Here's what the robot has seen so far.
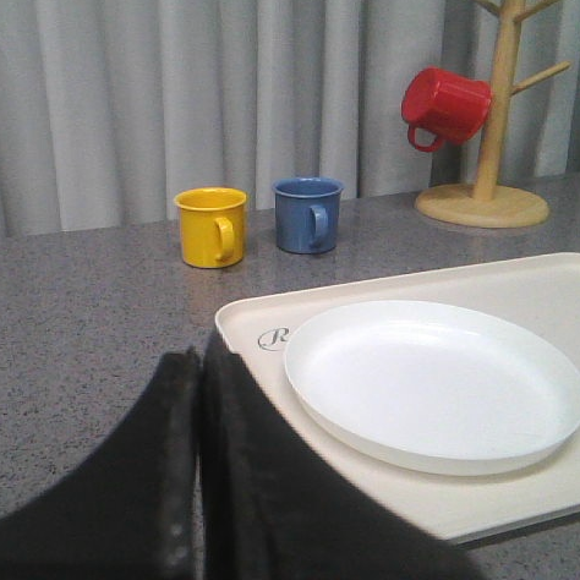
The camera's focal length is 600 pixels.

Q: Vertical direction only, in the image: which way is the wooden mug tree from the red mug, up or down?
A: down
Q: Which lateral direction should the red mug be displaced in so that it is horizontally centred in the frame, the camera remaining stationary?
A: left
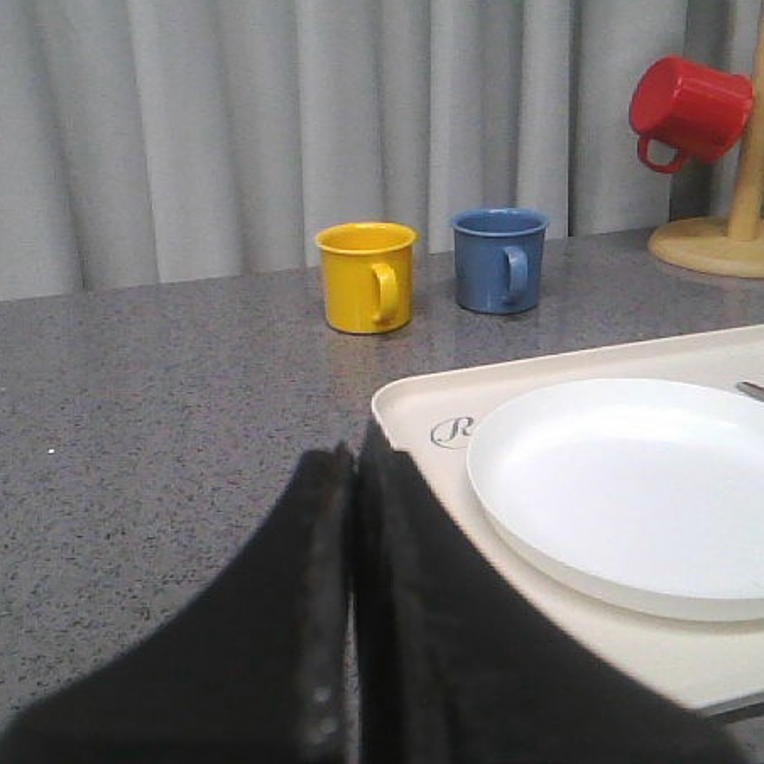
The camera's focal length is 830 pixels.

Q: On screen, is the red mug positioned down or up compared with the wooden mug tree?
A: up
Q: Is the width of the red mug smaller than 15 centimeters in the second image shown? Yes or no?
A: yes
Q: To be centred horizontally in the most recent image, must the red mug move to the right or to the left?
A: left
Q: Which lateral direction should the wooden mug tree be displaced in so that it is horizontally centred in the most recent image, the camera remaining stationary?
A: left
